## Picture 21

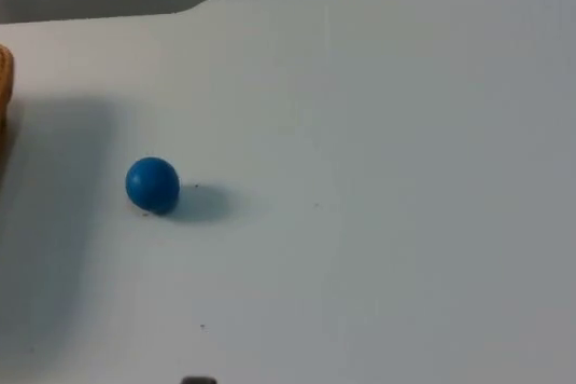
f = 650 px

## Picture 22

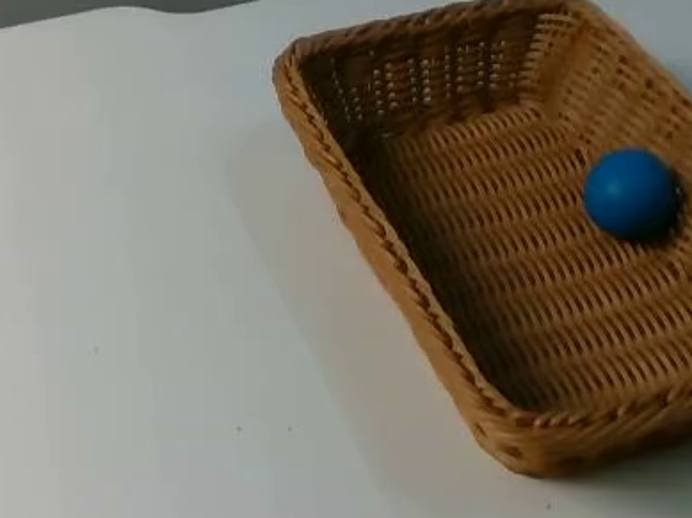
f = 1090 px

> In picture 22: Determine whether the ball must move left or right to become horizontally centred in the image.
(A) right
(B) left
B
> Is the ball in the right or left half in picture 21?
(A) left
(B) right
A
